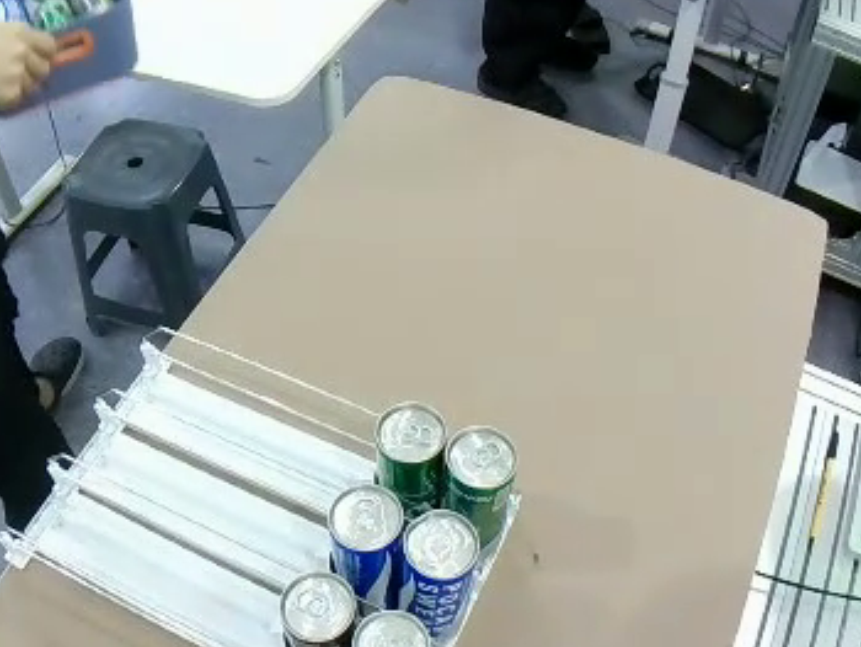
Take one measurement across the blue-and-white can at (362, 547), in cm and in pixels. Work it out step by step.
Actual size ≈ 4.5 cm
Edge pixels: (333, 547), (399, 547)
Size in pixels = 399 − 333 = 66 px
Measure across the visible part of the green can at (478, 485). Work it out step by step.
Actual size ≈ 4.5 cm
Edge pixels: (448, 485), (512, 485)
Size in pixels = 512 − 448 = 64 px
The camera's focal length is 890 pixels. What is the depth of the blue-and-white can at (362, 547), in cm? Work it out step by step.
Distance = focal length × actual size / size in pixels = 890 × 4.5 / 66 = 60.7 cm
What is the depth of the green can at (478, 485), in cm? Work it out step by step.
Distance = focal length × actual size / size in pixels = 890 × 4.5 / 64 = 62.6 cm
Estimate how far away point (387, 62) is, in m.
2.62
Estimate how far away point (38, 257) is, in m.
2.17
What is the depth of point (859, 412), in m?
0.98
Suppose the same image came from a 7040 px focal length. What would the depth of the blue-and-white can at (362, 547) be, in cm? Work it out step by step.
Distance = focal length × actual size / size in pixels = 7040 × 4.5 / 66 = 480.0 cm
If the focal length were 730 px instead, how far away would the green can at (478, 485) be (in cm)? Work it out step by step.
Distance = focal length × actual size / size in pixels = 730 × 4.5 / 64 = 51.3 cm
